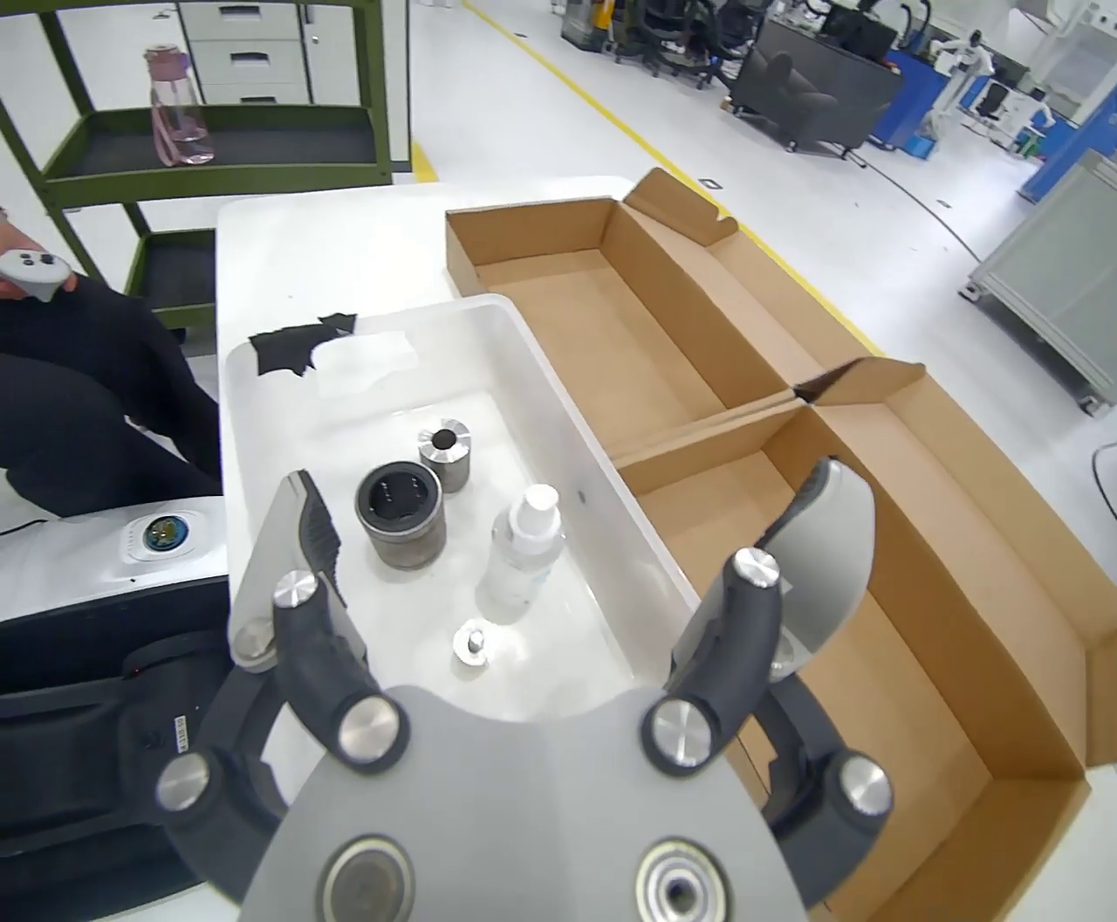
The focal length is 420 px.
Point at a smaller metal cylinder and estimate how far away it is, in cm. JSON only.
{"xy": [444, 455], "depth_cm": 29.3}
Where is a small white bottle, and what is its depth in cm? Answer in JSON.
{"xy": [523, 550], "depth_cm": 21.0}
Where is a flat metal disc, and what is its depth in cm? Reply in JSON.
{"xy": [471, 643], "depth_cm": 23.4}
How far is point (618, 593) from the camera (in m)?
0.278
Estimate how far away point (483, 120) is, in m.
2.170
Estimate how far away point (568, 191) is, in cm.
61.0
